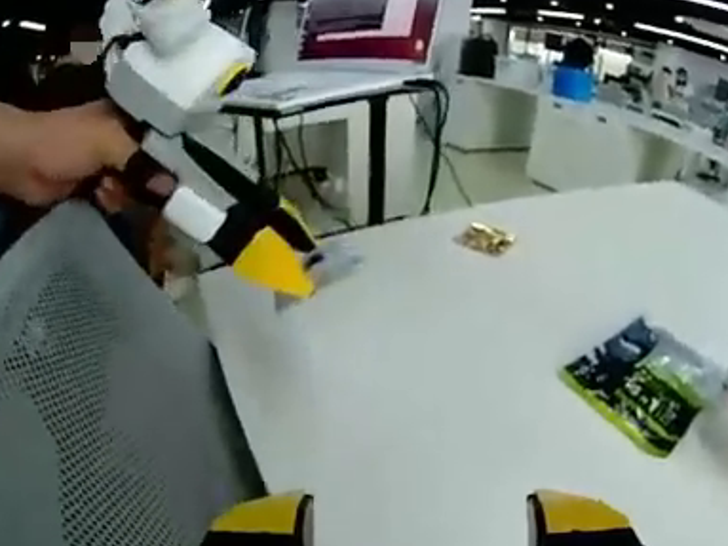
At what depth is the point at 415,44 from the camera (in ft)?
1.696

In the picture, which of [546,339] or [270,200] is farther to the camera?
[546,339]

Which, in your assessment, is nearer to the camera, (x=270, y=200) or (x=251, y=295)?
(x=270, y=200)

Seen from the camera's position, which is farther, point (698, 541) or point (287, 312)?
point (287, 312)

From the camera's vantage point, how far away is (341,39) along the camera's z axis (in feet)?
2.055

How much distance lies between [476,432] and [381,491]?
8.0 centimetres

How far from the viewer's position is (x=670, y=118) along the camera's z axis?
2762 mm

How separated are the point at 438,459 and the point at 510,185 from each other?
2.872 metres

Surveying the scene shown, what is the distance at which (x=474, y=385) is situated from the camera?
0.962ft

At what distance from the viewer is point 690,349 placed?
307 mm

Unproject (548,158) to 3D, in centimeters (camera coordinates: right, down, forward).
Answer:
(132.3, -88.1, 267.4)

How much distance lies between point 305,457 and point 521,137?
12.374ft

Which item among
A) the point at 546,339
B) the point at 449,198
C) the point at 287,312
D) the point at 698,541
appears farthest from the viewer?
the point at 449,198

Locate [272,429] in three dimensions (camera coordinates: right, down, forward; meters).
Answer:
(-0.067, 0.107, 0.263)

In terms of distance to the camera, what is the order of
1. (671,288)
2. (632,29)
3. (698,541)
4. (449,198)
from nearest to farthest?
(698,541) → (671,288) → (449,198) → (632,29)

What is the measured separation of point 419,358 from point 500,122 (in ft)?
11.633

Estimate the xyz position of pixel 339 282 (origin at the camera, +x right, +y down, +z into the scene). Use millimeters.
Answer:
(-25, 9, 415)

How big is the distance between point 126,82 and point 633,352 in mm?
432

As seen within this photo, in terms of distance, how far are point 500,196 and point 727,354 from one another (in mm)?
2429

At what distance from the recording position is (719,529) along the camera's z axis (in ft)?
0.495

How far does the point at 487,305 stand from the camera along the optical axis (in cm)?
38.0

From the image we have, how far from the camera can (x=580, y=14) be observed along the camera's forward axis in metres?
4.158

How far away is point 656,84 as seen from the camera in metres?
3.774
